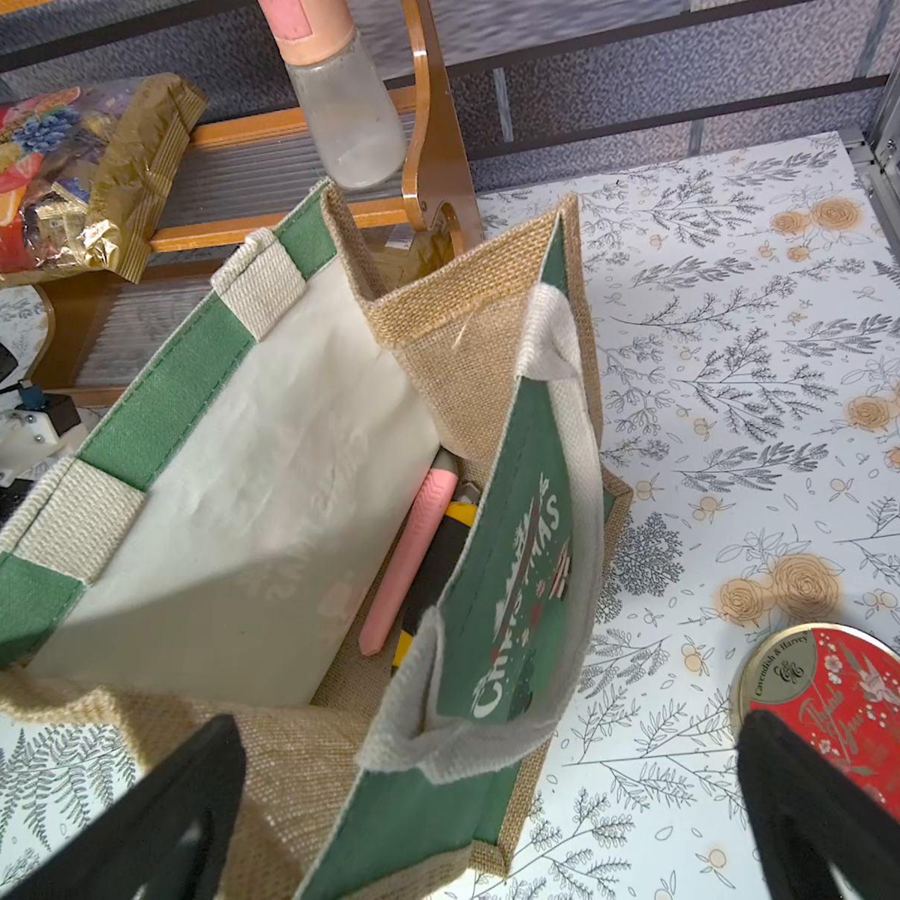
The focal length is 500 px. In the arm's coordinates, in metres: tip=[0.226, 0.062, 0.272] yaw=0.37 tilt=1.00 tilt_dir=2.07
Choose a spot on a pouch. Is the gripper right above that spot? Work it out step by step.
Pouch: pixel (226, 506)
Spot straight below the gripper: (569, 758)
Offset right in the image ~ -0.157 m
Offset up in the image ~ 0.103 m
Image right, in the arm's axes = (cos(yaw), sin(yaw)) = (cos(0.37), sin(0.37)) = (0.932, 0.362)
Image up, in the arm's axes = (-sin(yaw), cos(yaw)) = (-0.362, 0.932)
Move = offset right * image right + offset up * image up = -0.157 * (0.932, 0.362) + 0.103 * (-0.362, 0.932) = (-0.184, 0.039) m
New position = tip + move = (0.226, 0.062) + (-0.184, 0.039) = (0.042, 0.101) m
Length of the move = sqrt((-0.184)**2 + 0.039**2) = 0.188 m
Lined up (within 0.02 m)? 0.188 >= 0.02, so no
